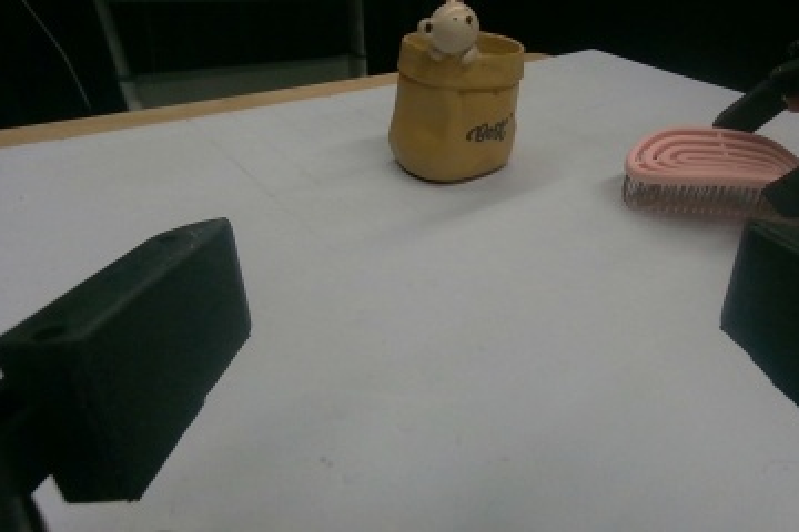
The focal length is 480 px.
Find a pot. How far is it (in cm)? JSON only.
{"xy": [456, 105], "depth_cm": 28.0}
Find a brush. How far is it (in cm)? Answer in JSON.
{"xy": [702, 167], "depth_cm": 28.6}
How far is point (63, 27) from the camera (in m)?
1.24
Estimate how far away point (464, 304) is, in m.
0.22
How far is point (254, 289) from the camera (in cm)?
21.5
